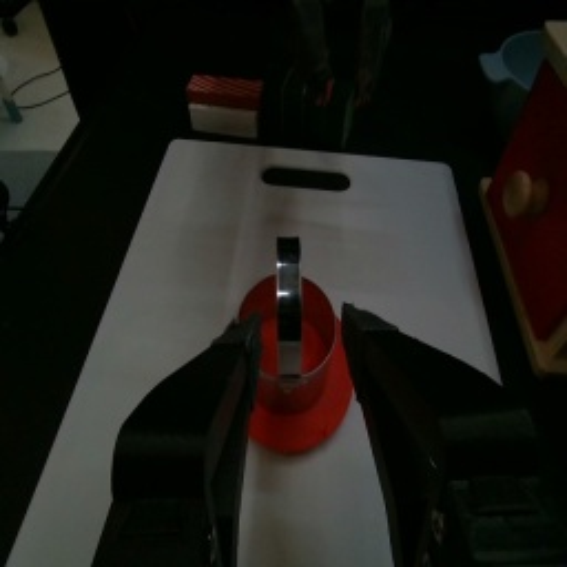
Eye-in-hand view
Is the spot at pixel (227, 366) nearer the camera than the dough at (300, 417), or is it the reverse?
the spot at pixel (227, 366)
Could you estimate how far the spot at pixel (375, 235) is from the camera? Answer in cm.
31.7 cm
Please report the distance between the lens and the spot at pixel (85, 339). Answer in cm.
26.1 cm
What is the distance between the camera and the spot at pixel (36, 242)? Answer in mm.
312 mm
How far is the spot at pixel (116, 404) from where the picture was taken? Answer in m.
0.235 m
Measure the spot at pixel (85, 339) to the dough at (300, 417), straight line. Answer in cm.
16.9 cm
